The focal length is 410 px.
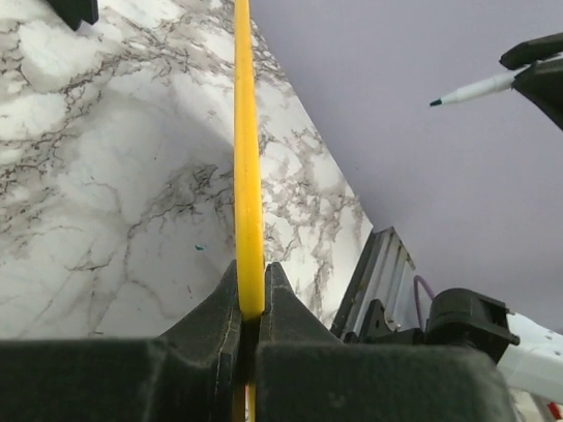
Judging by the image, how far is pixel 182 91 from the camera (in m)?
0.39

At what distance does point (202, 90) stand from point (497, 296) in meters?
0.60

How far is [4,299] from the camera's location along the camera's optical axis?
194 mm

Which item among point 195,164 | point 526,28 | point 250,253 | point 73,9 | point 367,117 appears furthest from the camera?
point 367,117

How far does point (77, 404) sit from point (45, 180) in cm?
24.5

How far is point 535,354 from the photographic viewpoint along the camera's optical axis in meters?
0.37

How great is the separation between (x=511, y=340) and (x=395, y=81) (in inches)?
16.29

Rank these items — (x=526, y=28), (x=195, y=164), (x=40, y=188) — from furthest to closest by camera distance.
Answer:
1. (x=526, y=28)
2. (x=195, y=164)
3. (x=40, y=188)

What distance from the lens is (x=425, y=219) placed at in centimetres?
69.6

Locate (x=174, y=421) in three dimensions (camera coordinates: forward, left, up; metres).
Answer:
(0.044, 0.012, -0.023)

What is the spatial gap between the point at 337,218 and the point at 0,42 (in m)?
0.42

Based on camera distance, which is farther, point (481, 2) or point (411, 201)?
point (411, 201)

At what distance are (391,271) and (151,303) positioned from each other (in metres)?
0.47

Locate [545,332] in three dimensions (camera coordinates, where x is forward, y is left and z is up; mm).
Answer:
(396, -261, -120)

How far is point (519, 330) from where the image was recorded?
0.39m

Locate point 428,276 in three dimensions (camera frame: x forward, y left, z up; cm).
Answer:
(73.4, -26.7, -11.9)

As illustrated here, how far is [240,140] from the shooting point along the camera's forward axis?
0.10 m

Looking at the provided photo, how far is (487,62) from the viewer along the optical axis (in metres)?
0.58

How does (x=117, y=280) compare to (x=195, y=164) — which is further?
(x=195, y=164)

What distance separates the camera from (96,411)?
0.03m

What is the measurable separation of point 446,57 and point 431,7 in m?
0.07

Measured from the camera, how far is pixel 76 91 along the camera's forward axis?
0.28 meters

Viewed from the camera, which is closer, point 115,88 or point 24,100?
point 24,100
